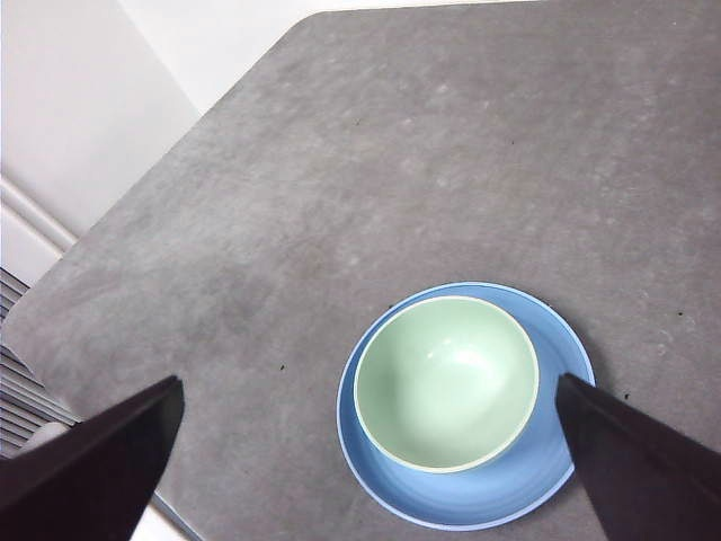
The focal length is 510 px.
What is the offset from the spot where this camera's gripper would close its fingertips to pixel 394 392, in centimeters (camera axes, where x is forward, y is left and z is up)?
(29.4, -2.0, -7.2)

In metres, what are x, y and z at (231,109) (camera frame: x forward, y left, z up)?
(0.869, 0.235, 0.271)

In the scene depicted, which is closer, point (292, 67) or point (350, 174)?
point (350, 174)

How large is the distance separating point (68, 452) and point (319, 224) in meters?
0.527

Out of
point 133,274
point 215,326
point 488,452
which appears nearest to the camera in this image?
point 488,452

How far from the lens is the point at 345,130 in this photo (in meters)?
0.708

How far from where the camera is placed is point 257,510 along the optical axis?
1.373ft

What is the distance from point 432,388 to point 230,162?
0.503 meters

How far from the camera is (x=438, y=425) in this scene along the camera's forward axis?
40.4 centimetres

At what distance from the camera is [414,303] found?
461mm

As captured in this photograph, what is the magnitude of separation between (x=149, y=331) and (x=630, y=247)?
51.6 cm

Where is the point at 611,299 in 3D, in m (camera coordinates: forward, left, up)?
(0.419, -0.198, -0.025)

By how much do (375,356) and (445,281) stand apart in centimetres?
11.9

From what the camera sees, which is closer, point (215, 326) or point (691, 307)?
point (691, 307)

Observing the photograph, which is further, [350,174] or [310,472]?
[350,174]

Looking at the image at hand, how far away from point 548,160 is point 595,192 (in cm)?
6.8

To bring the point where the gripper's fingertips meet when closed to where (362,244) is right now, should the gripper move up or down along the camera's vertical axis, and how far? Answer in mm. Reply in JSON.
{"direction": "up", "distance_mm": 57}

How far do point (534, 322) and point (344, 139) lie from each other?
15.55 inches

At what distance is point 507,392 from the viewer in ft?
1.322

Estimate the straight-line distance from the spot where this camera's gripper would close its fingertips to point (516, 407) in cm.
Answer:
29.7

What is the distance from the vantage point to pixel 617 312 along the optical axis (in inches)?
16.12

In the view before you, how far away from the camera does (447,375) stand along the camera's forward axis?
1.392ft

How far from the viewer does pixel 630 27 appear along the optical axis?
2.025 ft

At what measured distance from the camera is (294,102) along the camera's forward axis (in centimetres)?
80.6

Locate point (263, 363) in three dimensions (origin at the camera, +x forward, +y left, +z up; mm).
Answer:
(507, 106, -95)

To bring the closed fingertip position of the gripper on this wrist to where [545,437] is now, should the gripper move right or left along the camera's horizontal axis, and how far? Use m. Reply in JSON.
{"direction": "right", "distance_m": 0.127}

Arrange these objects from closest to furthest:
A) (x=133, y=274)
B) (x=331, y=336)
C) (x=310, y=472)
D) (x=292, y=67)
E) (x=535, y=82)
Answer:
1. (x=310, y=472)
2. (x=331, y=336)
3. (x=535, y=82)
4. (x=133, y=274)
5. (x=292, y=67)
